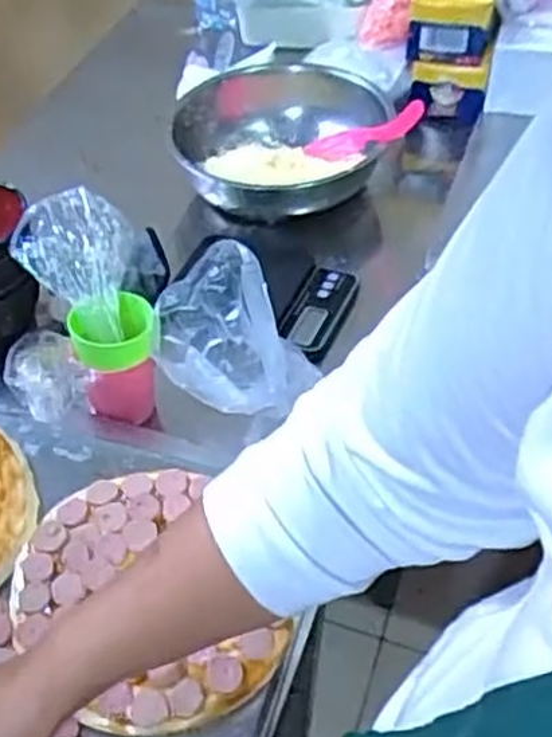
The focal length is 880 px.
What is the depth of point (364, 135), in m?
0.961
